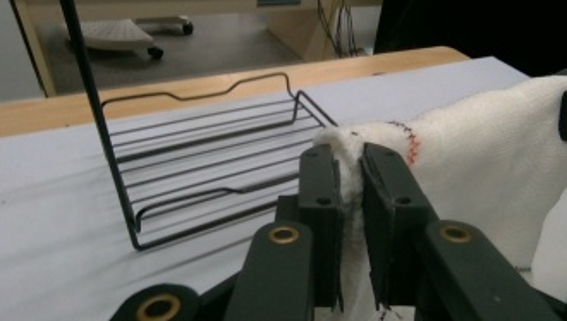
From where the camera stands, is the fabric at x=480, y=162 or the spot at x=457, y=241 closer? It's the spot at x=457, y=241.
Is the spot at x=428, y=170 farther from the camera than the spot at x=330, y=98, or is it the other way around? The spot at x=330, y=98 is the farther one.
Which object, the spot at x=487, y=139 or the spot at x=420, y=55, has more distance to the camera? It's the spot at x=420, y=55.
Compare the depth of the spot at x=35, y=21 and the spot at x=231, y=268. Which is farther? The spot at x=35, y=21 is farther.
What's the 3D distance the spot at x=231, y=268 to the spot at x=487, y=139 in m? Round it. Estimated: 0.21 meters.
